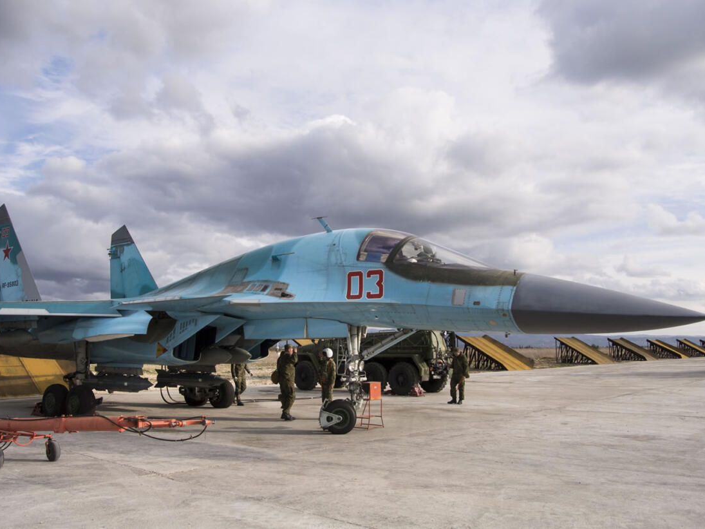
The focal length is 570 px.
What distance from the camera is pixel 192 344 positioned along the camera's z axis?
10073 millimetres

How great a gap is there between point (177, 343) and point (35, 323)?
3.03 metres

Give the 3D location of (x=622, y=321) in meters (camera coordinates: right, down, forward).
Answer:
(2.89, 0.61, 6.22)

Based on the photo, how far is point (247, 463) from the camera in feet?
19.6

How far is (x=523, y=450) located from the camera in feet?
22.4

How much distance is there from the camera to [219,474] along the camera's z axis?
5381mm

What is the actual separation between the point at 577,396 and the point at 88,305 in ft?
37.0

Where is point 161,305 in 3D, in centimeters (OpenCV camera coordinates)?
(-328, 70, 974)

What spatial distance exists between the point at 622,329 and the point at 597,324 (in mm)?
253

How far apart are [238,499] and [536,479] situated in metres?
2.68

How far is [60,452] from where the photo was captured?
20.4 feet

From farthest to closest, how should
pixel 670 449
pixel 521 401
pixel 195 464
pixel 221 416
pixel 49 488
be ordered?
pixel 521 401, pixel 221 416, pixel 670 449, pixel 195 464, pixel 49 488

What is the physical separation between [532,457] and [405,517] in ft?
9.35

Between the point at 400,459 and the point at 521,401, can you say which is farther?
the point at 521,401

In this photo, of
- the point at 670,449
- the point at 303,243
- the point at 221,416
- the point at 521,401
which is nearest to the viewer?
the point at 670,449

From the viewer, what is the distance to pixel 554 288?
684 centimetres

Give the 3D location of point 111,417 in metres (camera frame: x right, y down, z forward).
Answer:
(-2.57, 1.63, 6.03)

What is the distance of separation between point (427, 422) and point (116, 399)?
8.69m

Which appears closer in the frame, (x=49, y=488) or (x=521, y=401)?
(x=49, y=488)

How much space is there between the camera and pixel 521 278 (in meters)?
7.12

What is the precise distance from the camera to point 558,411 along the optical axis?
11066 millimetres

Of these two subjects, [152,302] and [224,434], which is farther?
[152,302]

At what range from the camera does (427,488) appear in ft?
16.0
